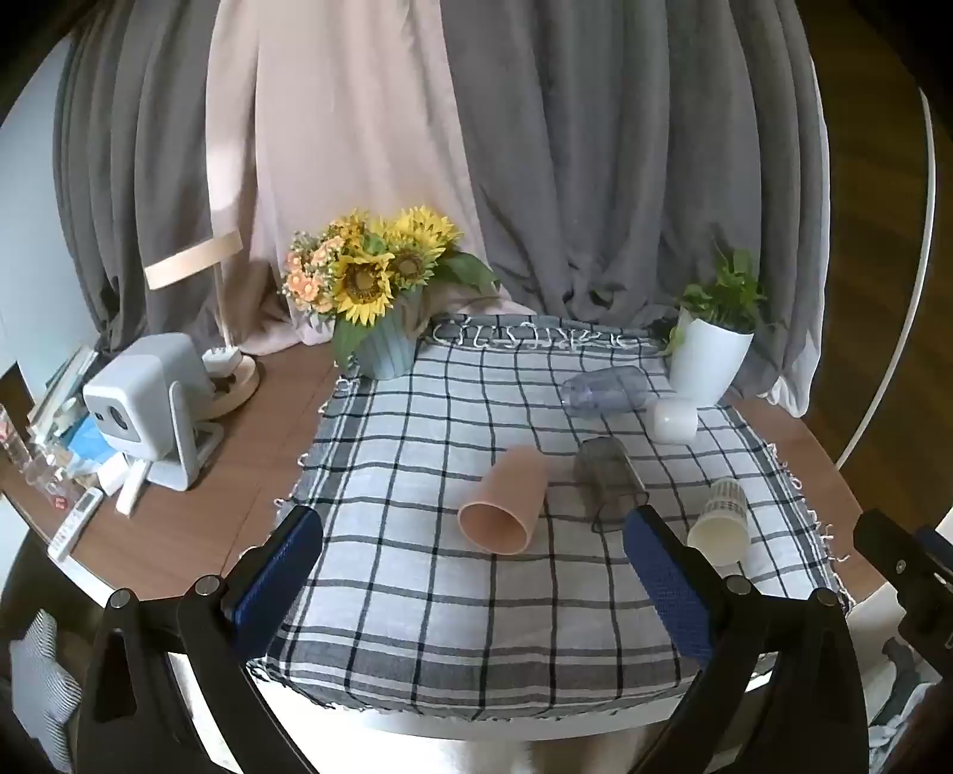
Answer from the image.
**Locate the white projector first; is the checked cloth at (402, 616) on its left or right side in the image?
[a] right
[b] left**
a

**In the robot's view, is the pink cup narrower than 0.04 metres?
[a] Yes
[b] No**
b

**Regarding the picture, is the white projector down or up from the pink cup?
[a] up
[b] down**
a

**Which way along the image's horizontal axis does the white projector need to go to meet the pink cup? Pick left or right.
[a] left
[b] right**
b

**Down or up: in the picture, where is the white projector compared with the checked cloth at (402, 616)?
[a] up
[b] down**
a

